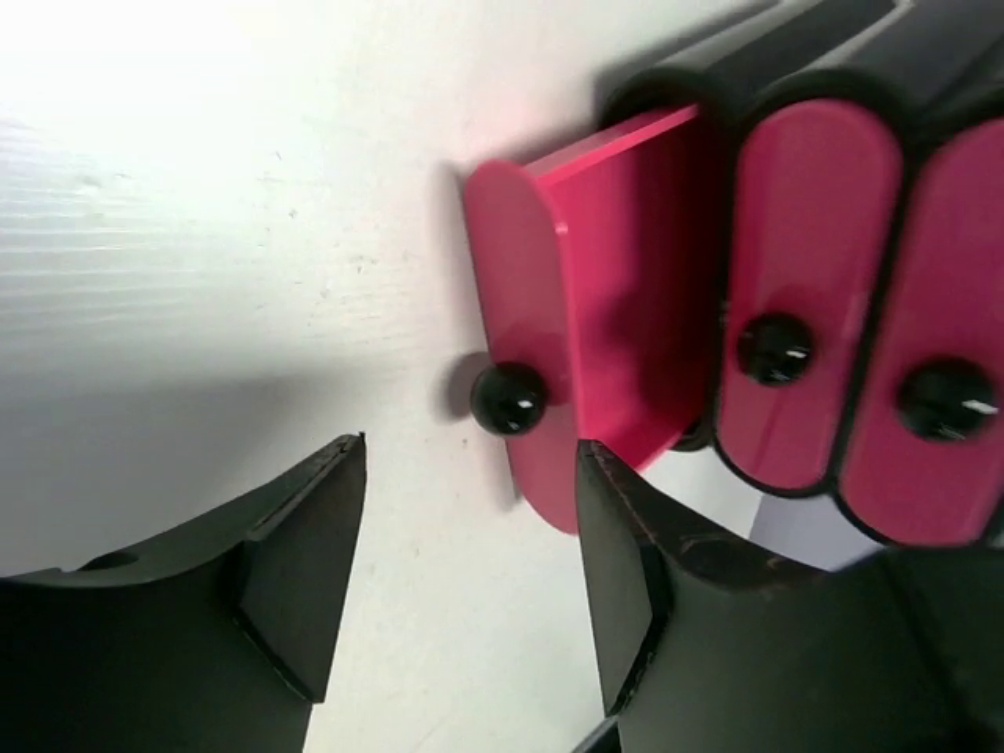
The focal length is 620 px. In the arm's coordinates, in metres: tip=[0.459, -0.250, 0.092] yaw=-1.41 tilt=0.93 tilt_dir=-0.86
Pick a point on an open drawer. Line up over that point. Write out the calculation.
Open drawer: at (620, 298)
Where the gripper would land: (291, 364)
Gap right in the image ~ 0.167 m
Gap up in the image ~ -0.015 m, after correcting for the viewing angle (in raw pixels, the point is above the landing spot)
Image right, in the arm's axes = (cos(yaw), sin(yaw)) = (cos(-1.41), sin(-1.41)) = (0.160, -0.987)
Image up, in the arm's axes = (-sin(yaw), cos(yaw)) = (0.987, 0.160)
Move = gap right * image right + gap up * image up = 0.167 * (0.160, -0.987) + (-0.015) * (0.987, 0.160) = (0.012, -0.167) m
Target = tip + move = (0.459, -0.250) + (0.012, -0.167) = (0.471, -0.417) m
Distance to move = sqrt(0.012**2 + (-0.167)**2) = 0.167 m
Lined up already (within 0.02 m)? 0.167 >= 0.02, so no
